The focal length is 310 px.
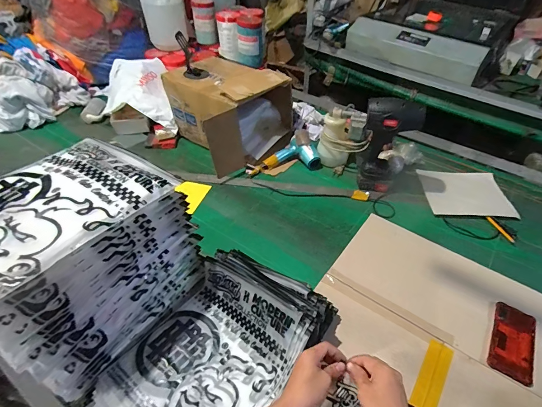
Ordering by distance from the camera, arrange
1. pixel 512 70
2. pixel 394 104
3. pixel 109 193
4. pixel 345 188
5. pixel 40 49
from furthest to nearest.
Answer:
pixel 512 70, pixel 40 49, pixel 345 188, pixel 394 104, pixel 109 193

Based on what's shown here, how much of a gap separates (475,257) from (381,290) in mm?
282

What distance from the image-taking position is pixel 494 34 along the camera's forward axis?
1.64 metres

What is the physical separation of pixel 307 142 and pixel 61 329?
32.48 inches

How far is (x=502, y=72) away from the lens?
173.6 cm

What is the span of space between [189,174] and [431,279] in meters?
0.79

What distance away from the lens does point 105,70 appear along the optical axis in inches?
62.77

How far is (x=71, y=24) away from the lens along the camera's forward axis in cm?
149.1

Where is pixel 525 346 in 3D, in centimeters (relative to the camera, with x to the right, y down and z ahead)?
(52.1, 29.3, 58.4)

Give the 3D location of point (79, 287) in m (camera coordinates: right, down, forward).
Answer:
(-0.280, 0.125, 0.502)

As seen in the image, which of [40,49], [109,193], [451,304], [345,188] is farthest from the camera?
[40,49]

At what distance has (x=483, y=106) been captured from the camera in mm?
1562

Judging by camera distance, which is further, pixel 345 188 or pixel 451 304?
pixel 345 188

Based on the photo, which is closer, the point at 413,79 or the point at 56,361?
the point at 56,361

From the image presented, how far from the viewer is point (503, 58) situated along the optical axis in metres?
1.75

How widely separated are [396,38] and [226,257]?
167.6 cm

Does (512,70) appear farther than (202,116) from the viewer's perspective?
Yes

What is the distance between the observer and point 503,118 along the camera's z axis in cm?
153.0

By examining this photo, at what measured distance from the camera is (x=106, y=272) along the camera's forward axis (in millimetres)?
533

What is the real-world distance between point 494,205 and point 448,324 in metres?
0.45

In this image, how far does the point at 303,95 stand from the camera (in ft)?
7.82

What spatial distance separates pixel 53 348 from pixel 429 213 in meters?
0.90

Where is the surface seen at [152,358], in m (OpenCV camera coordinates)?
(-0.214, 0.285, 0.606)
